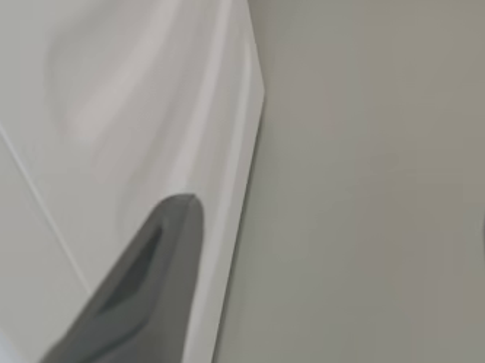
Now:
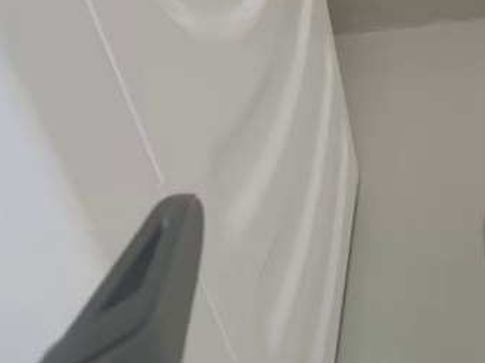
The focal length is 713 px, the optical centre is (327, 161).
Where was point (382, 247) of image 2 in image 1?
[285, 171]
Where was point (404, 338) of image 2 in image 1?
[302, 266]
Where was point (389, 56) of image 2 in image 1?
out of view
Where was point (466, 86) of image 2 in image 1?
[384, 8]
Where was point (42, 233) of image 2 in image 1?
out of view
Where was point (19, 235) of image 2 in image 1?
out of view
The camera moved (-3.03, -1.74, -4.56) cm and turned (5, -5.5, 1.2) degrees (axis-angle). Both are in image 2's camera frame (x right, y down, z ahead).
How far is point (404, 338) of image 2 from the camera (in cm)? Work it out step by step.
Same point in image 1: (302, 266)
Lens distortion: small
Without the rotation = (302, 266) rotated by (-5, 5.5, -1.2) degrees = (374, 331)
Disparity in x = 374 - 404 = -30 px
Pixels from centre = 374 - 327 = 47 px
Depth = (focal length * move right - pixels from centre * move ahead) / disparity = (713 * (-3.03) - 47 * (-4.56)) / (-30) = (-2160.39 - (-214.32)) / (-30) = -1946.07 / (-30) = 64.9 cm
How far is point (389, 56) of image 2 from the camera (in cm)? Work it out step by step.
Same point in image 1: out of view, so can't triangulate
Depth ~ 108.7 cm
